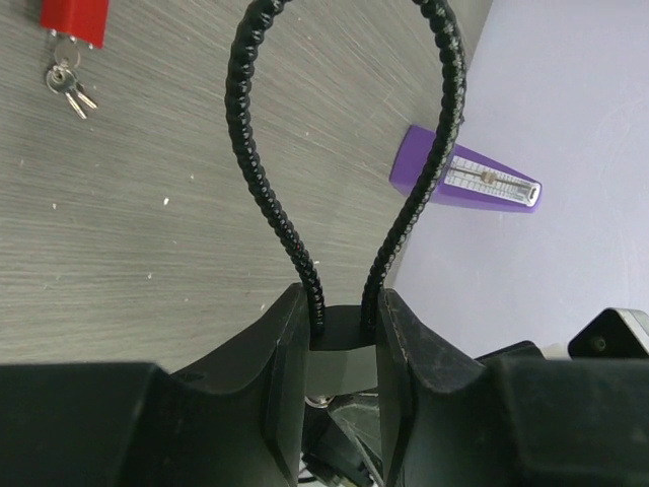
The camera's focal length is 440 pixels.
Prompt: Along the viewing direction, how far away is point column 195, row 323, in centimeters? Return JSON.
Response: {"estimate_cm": 42.1}

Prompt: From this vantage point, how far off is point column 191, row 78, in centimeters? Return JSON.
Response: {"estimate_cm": 33.2}

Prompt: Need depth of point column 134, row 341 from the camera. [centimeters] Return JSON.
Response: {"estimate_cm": 37.0}

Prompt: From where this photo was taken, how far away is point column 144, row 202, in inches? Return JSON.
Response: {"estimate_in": 13.2}

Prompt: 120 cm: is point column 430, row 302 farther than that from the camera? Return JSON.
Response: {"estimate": false}

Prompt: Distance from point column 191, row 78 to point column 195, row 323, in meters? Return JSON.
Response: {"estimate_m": 0.218}

